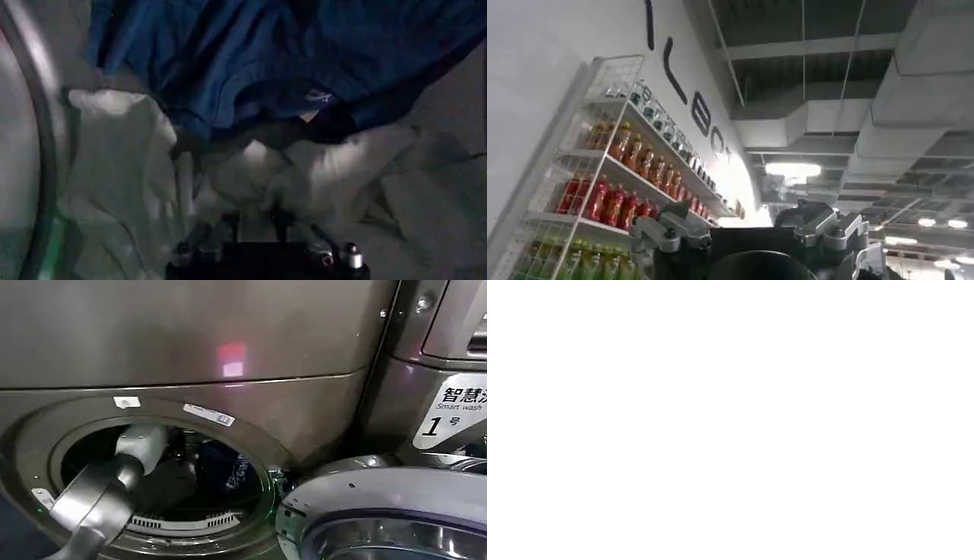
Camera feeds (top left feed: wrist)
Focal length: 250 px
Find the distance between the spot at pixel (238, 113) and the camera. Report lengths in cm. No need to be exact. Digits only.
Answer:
16
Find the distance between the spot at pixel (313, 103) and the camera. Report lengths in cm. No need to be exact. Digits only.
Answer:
16
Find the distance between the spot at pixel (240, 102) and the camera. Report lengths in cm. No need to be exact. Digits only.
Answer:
16
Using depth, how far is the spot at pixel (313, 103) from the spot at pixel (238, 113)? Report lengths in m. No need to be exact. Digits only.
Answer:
0.05
